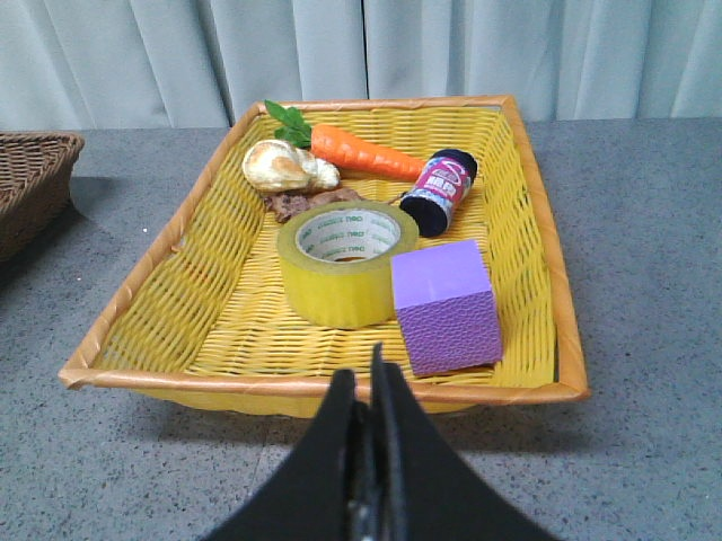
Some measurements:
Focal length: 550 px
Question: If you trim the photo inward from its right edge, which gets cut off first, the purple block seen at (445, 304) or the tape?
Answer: the purple block

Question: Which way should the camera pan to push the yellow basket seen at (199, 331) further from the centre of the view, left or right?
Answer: right

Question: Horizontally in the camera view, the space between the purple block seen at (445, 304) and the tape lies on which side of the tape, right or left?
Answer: right

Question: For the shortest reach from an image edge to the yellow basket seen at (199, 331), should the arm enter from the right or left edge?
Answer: left

